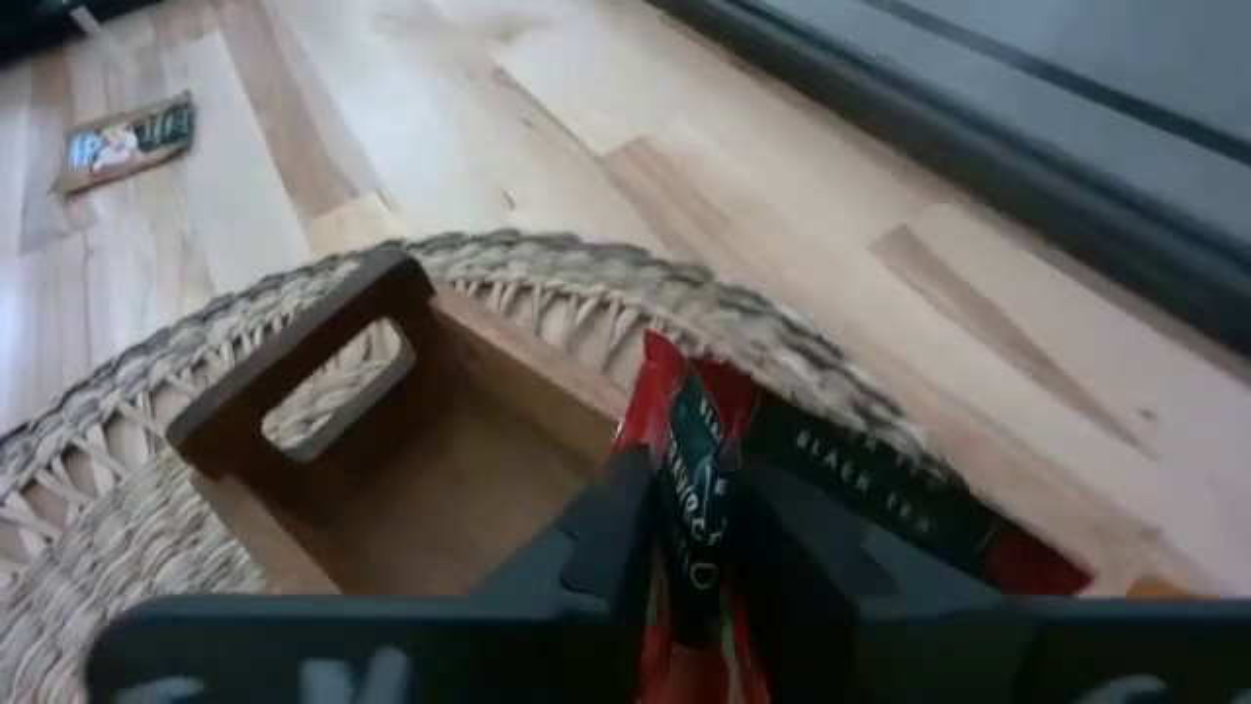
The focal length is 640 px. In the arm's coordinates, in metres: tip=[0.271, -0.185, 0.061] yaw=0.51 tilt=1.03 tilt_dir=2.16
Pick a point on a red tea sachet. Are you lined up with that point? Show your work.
Red tea sachet: at (689, 513)
Where the gripper would land if lowered vertically: (703, 599)
Error right in the picture ≈ 0.000 m
Error up in the picture ≈ -0.016 m, after correcting for the viewing angle (in raw pixels, the point is above the landing spot)
Picture right, in the arm's axes = (cos(yaw), sin(yaw)) = (cos(0.51), sin(0.51)) = (0.873, 0.488)
Picture up, in the arm's axes = (-sin(yaw), cos(yaw)) = (-0.488, 0.873)
Move = error right × picture right + error up × picture up = 0.000 × (0.873, 0.488) + (-0.016) × (-0.488, 0.873) = (0.008, -0.014) m
Goal = tip + move = (0.271, -0.185) + (0.008, -0.014) = (0.279, -0.199) m
Length of the move = √(0.008² + (-0.014)²) = 0.016 m
Lined up (within 0.02 m)? 0.016 < 0.02, so yes
